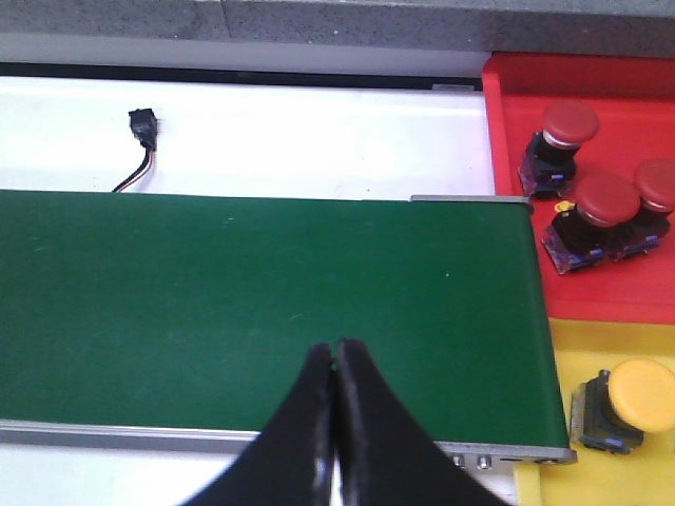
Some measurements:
The yellow tray — depth in cm? Return JSON.
=> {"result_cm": 35.0}
At which pixel can you see a red tray, and how far away, in cm? Return JSON.
=> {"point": [591, 95], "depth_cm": 46.5}
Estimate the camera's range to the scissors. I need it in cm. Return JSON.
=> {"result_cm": null}
